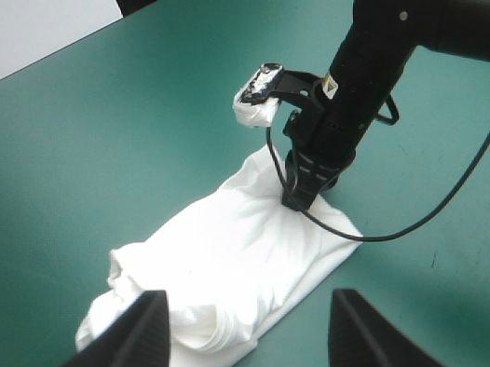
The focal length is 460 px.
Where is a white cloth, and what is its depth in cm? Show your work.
Pixel: (237, 258)
Endpoints: (156, 231), (258, 338)
Span in pixels = √((258 − 156)² + (338 − 231)²) = 148 px
True span ≈ 15.2 cm
Depth = focal length × true span ÷ span in pixels = 460 × 15.2 ÷ 148 = 47.2 cm
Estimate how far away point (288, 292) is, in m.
0.461
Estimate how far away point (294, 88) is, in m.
0.391
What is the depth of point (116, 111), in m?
0.573
